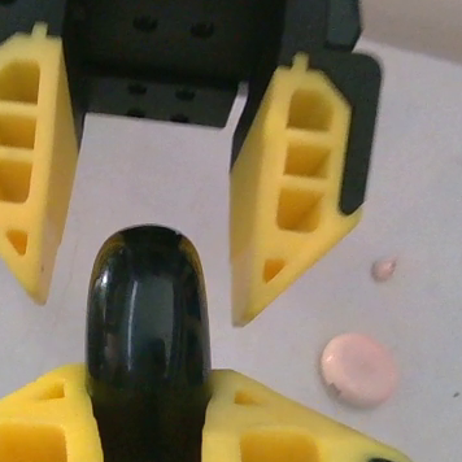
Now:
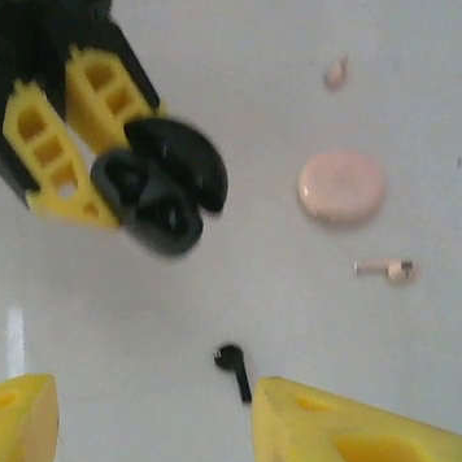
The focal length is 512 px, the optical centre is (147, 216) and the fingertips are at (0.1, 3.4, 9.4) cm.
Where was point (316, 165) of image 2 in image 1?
[347, 341]
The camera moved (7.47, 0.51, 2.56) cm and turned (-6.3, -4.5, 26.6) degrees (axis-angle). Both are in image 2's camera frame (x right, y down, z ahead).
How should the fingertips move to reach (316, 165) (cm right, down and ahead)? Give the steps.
In image 1: (347, 341)
Lens distortion: small
Without the rotation = (347, 341) rotated by (6.3, 4.5, -26.6) degrees = (415, 174)
Shift in x = 415 − 316 = 99 px
Pixels from centre = 415 − 147 = 268 px
Depth = (focal length × move right − pixels from centre × move ahead) / shift = (512 × 7.47 − 268 × 2.56) / 99 = (3824.64 − 686.08) / 99 = 3138.56 / 99 = 31.7 cm
Right of the camera = (x − centre x) × depth / focal length = (316 − 147) × 31.7 / 512 = 10.5 cm
Down from the camera = (y − centre y) × depth / focal length = (165 − 216) × 31.7 / 512 = -3.2 cm
From the fingertips = (right, down, depth) − fingertips = (10.5, -3.2, 31.7) − (0.1, 3.4, 9.4) = (10.4, -6.6, 22.3) cm
Between the fingers? no
